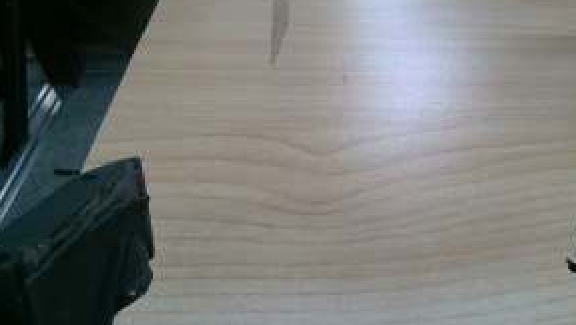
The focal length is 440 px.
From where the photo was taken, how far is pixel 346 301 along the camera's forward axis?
123mm

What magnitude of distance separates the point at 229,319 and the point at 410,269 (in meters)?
0.055

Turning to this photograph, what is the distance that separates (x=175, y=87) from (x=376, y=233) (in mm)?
114

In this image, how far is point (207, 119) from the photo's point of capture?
0.601ft

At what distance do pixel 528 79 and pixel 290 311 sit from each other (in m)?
0.161

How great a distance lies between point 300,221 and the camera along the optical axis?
144 millimetres

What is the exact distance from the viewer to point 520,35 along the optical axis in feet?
0.753

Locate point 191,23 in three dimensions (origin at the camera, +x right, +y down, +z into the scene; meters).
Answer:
(-0.052, -0.076, 0.242)

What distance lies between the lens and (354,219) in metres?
0.144

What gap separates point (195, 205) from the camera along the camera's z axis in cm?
15.0

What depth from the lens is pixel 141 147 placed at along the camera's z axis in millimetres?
172

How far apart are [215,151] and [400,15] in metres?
0.145

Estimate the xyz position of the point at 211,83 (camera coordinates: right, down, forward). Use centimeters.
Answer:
(-3.4, -3.6, 20.1)

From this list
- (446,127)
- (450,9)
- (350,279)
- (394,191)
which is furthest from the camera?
(450,9)

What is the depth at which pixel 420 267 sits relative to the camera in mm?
130

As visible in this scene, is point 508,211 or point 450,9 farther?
point 450,9

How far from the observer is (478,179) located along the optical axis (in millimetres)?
155

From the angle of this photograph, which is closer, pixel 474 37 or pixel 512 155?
pixel 512 155

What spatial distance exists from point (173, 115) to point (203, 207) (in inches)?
2.10

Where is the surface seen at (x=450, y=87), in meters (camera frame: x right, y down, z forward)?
(0.075, -0.035, 0.196)

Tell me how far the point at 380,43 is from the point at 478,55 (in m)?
0.050

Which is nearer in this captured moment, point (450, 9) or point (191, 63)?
point (191, 63)

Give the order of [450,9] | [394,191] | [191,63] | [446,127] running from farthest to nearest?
1. [450,9]
2. [191,63]
3. [446,127]
4. [394,191]
